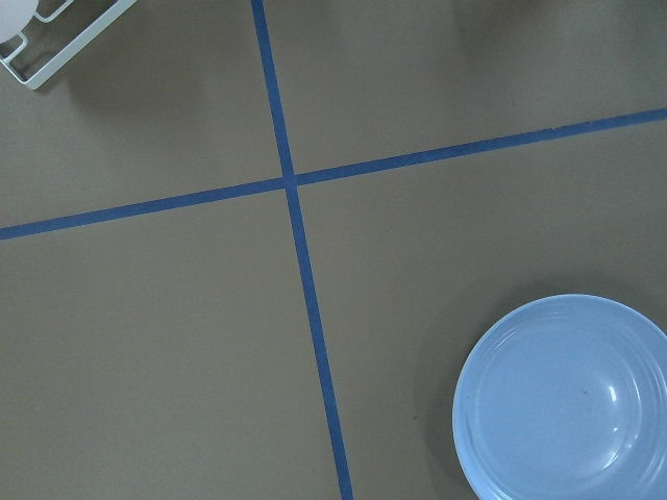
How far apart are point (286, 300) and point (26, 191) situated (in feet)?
0.792

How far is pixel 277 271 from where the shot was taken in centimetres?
41.3

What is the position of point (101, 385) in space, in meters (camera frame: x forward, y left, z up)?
(0.408, 0.196, -0.112)

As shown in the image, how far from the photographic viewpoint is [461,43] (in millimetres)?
423

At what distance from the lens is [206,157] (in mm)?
417

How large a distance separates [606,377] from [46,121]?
20.73 inches

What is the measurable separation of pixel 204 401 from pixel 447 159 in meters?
0.292

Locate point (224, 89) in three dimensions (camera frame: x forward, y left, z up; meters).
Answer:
(0.419, 0.095, 0.142)

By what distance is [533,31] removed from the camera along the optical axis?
424mm

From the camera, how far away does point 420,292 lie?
415 mm

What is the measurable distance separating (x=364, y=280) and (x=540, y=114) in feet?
0.692

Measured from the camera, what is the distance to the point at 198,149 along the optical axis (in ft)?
1.368

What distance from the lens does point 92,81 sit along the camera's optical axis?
41.8 cm

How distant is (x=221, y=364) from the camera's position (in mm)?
410

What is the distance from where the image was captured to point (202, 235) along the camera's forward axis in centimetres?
41.4

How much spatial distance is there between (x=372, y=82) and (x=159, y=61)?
0.607ft

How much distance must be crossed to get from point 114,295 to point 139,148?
0.418 feet

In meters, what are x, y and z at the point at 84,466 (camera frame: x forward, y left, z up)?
(0.405, 0.209, -0.179)
